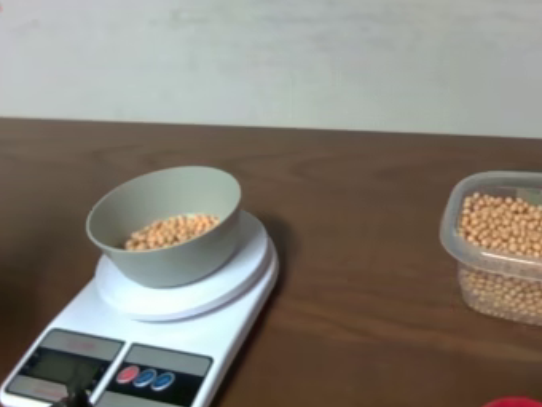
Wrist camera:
Q: i wonder if the bowl at (164,193) is wider than 9 cm
Return a boolean.
A: True
Q: How far would I have to move to get from the scale at (141,343) to the bowl at (164,193) in a straight line? Round it.
A: ~14 cm.
Q: Do you think the bowl at (164,193) or the scale at (141,343) is closer to the camera?
A: The scale.
